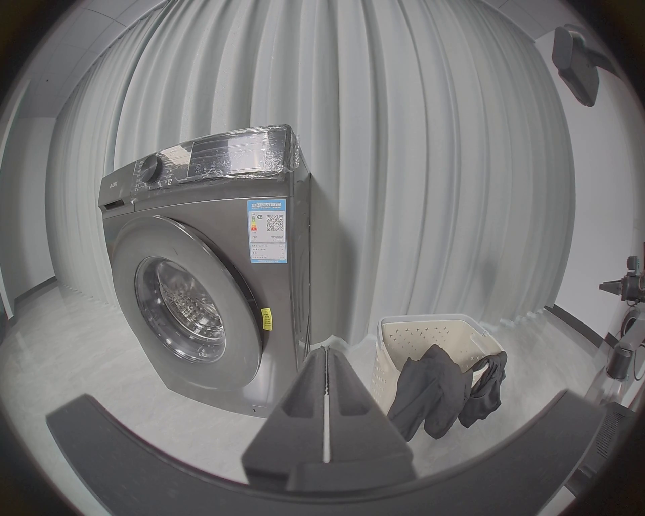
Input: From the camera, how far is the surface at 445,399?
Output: 27.8 centimeters
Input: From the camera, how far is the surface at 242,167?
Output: 25.0 centimeters
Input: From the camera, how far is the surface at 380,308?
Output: 86.9 centimeters
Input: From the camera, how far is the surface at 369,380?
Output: 66.0 centimeters
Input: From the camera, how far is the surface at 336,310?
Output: 88.5 centimeters
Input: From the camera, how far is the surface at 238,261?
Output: 30.5 centimeters
